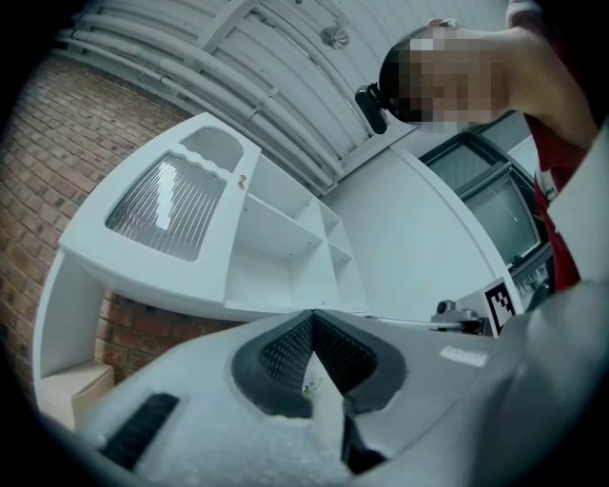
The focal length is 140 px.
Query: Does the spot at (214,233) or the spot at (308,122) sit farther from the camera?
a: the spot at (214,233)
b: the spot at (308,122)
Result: b: the spot at (308,122)
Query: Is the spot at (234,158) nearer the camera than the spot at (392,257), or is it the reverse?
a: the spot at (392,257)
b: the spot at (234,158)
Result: b: the spot at (234,158)
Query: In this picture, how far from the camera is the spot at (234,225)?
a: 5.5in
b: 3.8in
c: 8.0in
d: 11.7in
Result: d: 11.7in
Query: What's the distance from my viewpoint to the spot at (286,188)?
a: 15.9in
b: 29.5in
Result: b: 29.5in
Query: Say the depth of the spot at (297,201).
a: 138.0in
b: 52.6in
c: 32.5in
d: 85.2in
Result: c: 32.5in
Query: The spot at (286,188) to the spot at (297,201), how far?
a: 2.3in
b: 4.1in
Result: b: 4.1in
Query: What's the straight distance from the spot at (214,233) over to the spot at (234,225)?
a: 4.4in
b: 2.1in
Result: b: 2.1in
